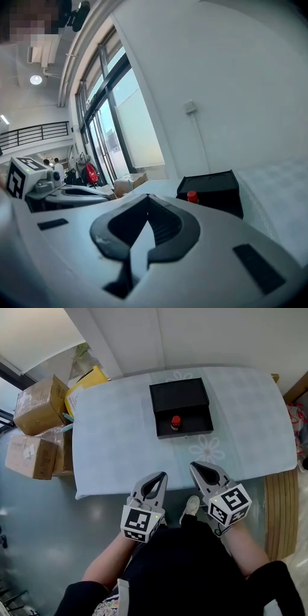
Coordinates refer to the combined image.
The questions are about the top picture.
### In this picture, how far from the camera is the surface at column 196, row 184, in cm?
38.1 cm.

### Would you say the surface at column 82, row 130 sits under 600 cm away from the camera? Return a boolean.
True

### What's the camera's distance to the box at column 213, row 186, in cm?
32.1 cm.

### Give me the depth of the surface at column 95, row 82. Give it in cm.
196.8 cm.

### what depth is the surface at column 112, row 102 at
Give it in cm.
153.2 cm.

